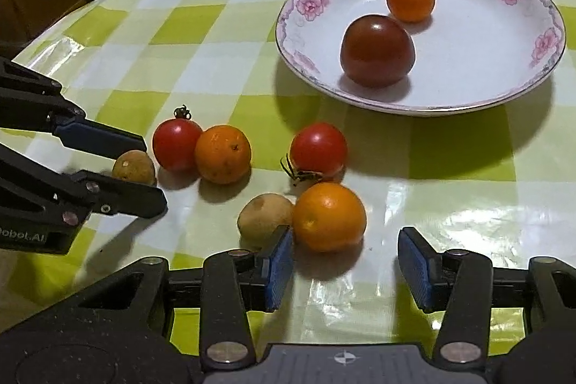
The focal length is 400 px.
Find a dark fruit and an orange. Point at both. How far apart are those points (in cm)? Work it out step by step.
Dark fruit: pixel (376, 57), depth ≈ 21.0 cm
Orange: pixel (328, 219), depth ≈ 15.7 cm
Gap across the image ≈ 8.0 cm
Depth gap = 21.0 − 15.7 = 5.3 cm
Distance = √(gap across the image² + depth gap²) = √(8.0² + 5.3²) = 9.6 cm
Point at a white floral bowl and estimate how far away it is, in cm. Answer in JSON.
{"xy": [492, 37], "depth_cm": 25.1}
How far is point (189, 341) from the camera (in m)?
0.145
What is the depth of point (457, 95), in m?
0.221
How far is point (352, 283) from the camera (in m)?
0.166
